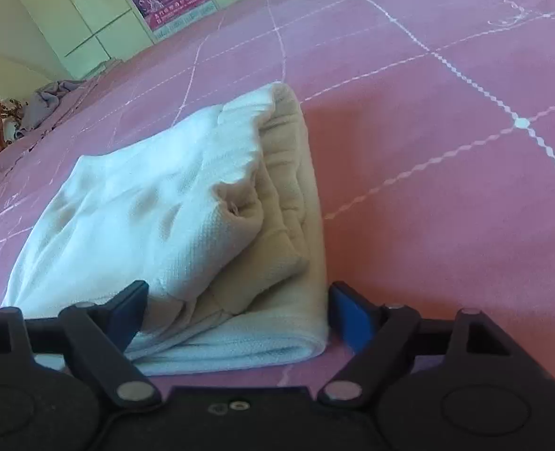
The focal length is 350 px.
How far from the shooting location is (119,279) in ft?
0.489

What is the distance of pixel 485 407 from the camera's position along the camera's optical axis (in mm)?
50

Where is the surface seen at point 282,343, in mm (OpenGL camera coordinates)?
(3, -43, -124)

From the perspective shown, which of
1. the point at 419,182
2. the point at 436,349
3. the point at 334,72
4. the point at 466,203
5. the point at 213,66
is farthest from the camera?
the point at 213,66

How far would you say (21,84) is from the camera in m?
1.296

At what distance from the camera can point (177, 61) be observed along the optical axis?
61.3 cm

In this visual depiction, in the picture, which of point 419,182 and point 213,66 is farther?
point 213,66

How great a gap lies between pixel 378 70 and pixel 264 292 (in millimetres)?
238

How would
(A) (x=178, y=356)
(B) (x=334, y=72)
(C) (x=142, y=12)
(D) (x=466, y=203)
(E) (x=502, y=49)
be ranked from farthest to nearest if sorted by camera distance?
(C) (x=142, y=12) > (B) (x=334, y=72) > (E) (x=502, y=49) > (D) (x=466, y=203) > (A) (x=178, y=356)

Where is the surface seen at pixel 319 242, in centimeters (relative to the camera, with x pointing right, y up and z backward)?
(1.7, -0.7, -14.4)

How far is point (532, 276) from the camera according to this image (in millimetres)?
108

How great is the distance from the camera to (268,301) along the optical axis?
12.7 cm

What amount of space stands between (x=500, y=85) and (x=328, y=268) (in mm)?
177

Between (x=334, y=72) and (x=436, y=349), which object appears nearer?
(x=436, y=349)

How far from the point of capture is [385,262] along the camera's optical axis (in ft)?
0.486

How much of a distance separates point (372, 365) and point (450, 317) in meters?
0.066

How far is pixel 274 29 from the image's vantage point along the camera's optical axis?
0.500 metres

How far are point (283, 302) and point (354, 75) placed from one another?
0.243 metres

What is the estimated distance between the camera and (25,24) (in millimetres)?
1387

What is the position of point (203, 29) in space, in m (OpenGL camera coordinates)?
(-0.196, 0.540, -0.844)

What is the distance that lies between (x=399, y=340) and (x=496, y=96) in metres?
0.193

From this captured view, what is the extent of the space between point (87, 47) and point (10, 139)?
94.2 centimetres

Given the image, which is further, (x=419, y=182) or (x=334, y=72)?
(x=334, y=72)
